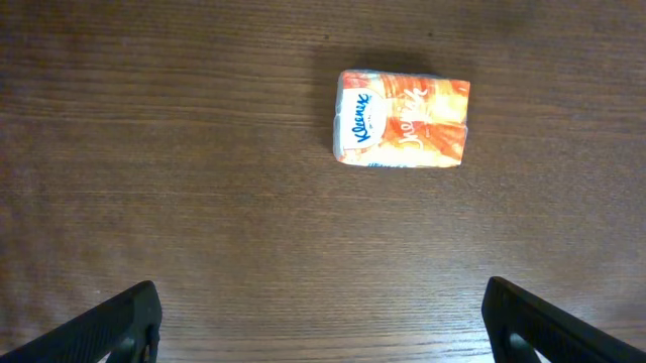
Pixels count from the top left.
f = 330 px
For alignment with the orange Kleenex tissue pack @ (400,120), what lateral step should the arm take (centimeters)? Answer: 4.5 cm to the right
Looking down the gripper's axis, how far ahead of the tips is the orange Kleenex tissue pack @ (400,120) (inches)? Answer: 4.5 in
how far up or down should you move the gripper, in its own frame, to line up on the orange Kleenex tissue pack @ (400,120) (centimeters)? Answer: 2.1 cm up
